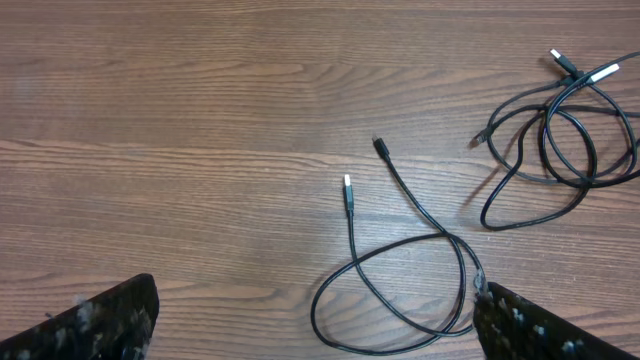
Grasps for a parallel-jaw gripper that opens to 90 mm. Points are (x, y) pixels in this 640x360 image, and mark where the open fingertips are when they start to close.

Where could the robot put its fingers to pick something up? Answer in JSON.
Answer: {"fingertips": [[501, 153], [525, 164]]}

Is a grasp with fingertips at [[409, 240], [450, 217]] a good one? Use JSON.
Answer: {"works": false, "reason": "finger_hits_object"}

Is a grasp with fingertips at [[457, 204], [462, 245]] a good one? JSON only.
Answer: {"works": false, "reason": "slips"}

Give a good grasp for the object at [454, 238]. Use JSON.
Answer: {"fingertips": [[429, 207], [431, 249]]}

